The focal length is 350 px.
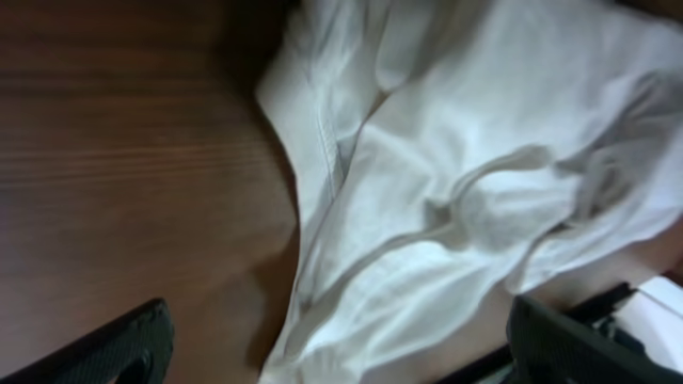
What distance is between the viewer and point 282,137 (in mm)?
120

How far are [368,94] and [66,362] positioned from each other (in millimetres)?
111

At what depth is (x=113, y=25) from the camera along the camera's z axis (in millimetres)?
85

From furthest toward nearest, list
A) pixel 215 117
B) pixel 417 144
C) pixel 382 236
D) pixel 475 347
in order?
pixel 475 347 → pixel 382 236 → pixel 417 144 → pixel 215 117

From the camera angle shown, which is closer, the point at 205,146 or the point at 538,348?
the point at 538,348

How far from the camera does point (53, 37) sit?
0.081 m

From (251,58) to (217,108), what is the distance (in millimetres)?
19

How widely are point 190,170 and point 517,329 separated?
0.356 ft

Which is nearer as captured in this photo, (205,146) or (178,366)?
(205,146)

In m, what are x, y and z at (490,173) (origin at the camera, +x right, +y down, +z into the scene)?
(0.080, -0.011, 0.187)

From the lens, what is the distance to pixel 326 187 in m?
0.142

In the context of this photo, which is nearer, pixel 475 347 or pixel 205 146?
pixel 205 146

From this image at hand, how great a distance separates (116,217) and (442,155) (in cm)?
13.0

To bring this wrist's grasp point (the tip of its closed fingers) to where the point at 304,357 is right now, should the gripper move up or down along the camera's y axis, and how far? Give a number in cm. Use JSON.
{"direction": "down", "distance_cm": 6.3}

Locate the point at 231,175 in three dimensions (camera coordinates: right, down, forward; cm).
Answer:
(-4.0, -0.6, 12.3)

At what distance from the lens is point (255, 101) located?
0.112 metres

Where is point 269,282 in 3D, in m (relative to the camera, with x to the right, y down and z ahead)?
(-0.035, 0.042, 0.164)

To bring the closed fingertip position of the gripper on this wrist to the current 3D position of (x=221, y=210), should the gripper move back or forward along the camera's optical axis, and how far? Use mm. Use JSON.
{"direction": "forward", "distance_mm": 34}

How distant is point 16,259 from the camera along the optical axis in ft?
0.342

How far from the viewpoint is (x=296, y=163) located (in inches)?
5.04

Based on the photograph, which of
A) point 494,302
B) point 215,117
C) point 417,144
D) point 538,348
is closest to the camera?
point 538,348

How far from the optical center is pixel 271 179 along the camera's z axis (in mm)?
132

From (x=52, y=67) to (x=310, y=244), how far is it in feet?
0.355

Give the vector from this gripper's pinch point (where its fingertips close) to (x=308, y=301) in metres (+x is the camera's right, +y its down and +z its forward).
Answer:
(-0.017, 0.022, 0.083)

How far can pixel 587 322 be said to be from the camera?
51.4 cm

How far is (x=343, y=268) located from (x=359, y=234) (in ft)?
0.068

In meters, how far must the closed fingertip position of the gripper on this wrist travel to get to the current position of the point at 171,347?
0.048
